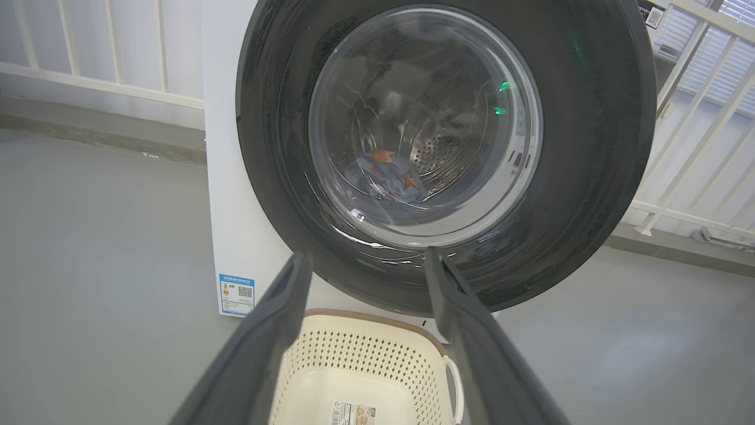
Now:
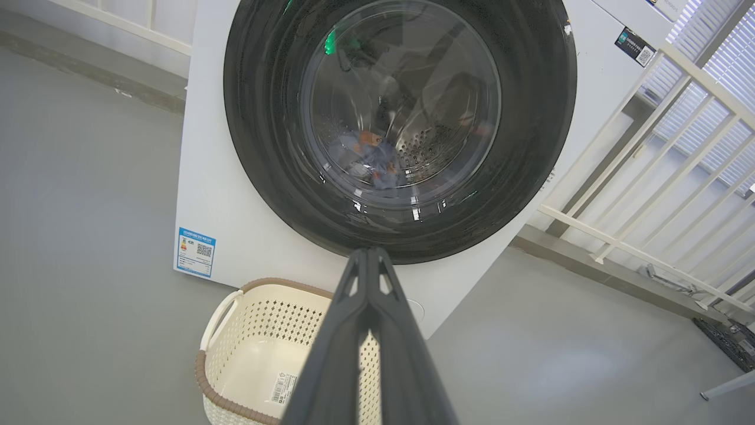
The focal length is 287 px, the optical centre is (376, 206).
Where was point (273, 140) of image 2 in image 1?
[290, 179]
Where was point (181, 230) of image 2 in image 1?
[222, 276]
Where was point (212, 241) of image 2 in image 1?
[251, 282]
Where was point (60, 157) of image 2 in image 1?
[103, 225]
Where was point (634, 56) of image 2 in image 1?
[644, 20]
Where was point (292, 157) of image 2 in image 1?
[311, 191]
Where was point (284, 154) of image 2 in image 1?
[303, 190]
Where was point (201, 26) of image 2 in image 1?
[207, 87]
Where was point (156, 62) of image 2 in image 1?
[174, 120]
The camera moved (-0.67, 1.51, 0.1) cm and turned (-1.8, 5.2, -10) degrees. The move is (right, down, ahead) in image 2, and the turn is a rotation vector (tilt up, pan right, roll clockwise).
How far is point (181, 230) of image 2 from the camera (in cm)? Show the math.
Same point in image 1: (222, 276)
Lens distortion: small
Corrected for the turn = (222, 276) rotated by (1.8, -5.2, 10) degrees = (178, 239)
Shift in y = 239 − 230 = 9 px, too small to triangulate
Estimated depth ≈ 48.6 cm
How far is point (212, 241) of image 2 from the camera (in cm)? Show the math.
Same point in image 1: (251, 282)
Lens distortion: small
Corrected for the turn = (251, 282) rotated by (1.8, -5.2, 10) degrees = (209, 250)
Shift in y = 250 − 241 = 9 px, too small to triangulate
Estimated depth ≈ 49.6 cm
